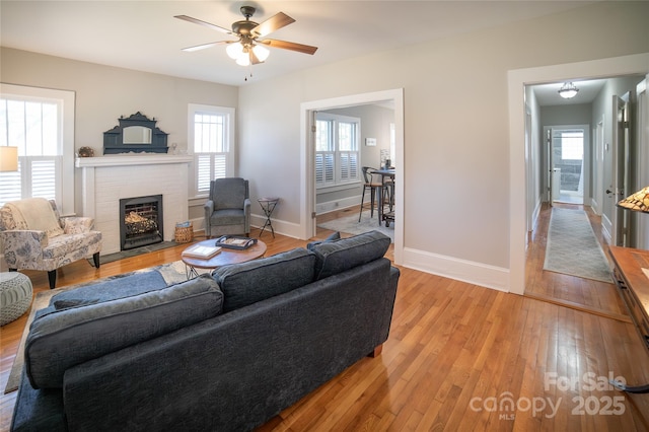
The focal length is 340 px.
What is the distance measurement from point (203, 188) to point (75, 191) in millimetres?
1955

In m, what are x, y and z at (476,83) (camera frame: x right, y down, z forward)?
(1.60, -1.39, 3.57)

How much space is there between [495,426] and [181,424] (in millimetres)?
1546

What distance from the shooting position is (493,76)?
136 inches

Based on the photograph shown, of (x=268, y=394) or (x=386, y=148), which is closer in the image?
(x=268, y=394)

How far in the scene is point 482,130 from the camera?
11.7 feet

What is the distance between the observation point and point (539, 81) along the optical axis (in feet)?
10.5

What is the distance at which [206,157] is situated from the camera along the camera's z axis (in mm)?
6191

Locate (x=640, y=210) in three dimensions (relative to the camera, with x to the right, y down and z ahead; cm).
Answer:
(152, -3, 163)

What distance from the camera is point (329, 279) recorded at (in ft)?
6.28

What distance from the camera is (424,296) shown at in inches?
134

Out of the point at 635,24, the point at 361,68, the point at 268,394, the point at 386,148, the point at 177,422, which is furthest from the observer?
the point at 386,148

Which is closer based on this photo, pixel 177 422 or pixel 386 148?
pixel 177 422

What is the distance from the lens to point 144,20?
10.7 ft

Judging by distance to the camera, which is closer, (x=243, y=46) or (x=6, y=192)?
(x=243, y=46)

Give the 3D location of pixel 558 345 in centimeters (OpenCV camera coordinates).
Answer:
(174, 96, 252)

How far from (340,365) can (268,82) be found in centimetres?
505

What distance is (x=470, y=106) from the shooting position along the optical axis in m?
3.63

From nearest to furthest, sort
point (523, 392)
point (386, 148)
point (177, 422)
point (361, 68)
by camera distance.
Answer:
1. point (177, 422)
2. point (523, 392)
3. point (361, 68)
4. point (386, 148)

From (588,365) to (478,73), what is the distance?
9.21ft

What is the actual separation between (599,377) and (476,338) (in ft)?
2.46

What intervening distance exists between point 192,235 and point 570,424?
506 centimetres

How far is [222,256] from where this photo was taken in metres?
3.16
